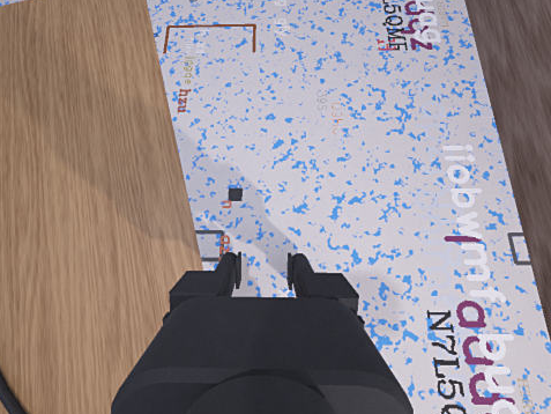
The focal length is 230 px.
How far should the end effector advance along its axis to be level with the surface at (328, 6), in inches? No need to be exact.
Around 4 inches forward.

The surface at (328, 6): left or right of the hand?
Pretty sure it's right.

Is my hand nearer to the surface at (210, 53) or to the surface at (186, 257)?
It would be the surface at (186, 257).

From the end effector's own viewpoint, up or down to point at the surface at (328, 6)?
Go up.

